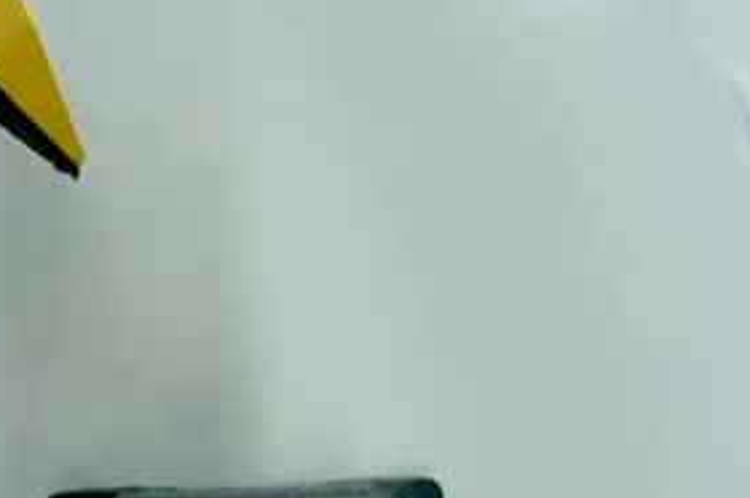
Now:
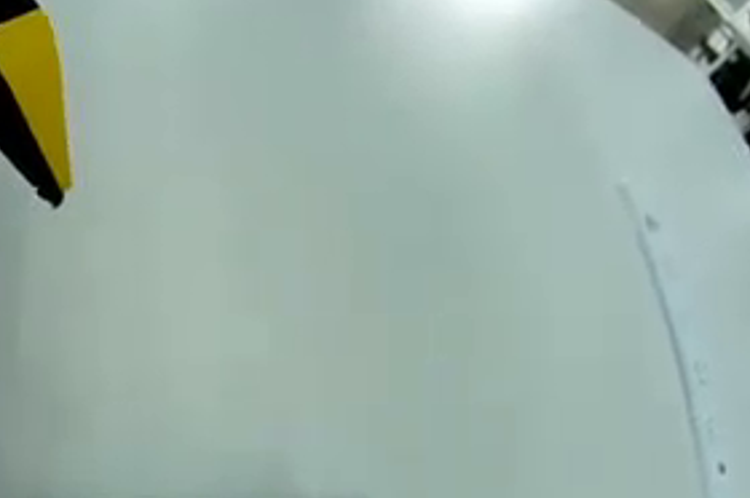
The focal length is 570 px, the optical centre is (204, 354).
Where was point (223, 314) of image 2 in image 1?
[276, 275]
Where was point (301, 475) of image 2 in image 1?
[361, 447]
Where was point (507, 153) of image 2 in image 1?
[602, 63]
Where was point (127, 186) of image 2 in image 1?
[169, 143]
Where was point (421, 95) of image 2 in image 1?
[499, 2]
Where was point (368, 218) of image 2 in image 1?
[441, 150]
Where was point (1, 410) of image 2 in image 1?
[51, 393]
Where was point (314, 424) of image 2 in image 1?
[377, 390]
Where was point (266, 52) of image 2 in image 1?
out of view
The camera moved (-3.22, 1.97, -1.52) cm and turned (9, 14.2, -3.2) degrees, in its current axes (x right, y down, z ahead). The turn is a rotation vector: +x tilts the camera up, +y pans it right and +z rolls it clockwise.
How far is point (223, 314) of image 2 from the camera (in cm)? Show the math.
Match in image 1: (276, 275)
Lens distortion: small
Without the rotation = (276, 275) rotated by (-9, -14.2, 3.2) degrees = (136, 366)
Disparity in x = 136 − 223 = -87 px
Pixels from centre = 136 − 204 = -68 px
Depth = (focal length × move right − pixels from centre × move ahead) ÷ disparity = (570 × (-3.22) − (-68) × (-1.52)) ÷ (-87) = (-1835.4 − 103.36) ÷ (-87) = -1938.76 ÷ (-87) = 22.3 cm
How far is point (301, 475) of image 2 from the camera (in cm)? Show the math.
Match in image 1: (361, 447)
Lens distortion: small
Without the rotation = (361, 447) rotated by (-9, -14.2, 3.2) degrees = (211, 542)
Disparity in x = 211 − 301 = -90 px
Pixels from centre = 211 − 204 = 7 px
Depth = (focal length × move right − pixels from centre × move ahead) ÷ disparity = (570 × (-3.22) − 7 × (-1.52)) ÷ (-90) = (-1835.4 − (-10.64)) ÷ (-90) = -1824.76 ÷ (-90) = 20.3 cm
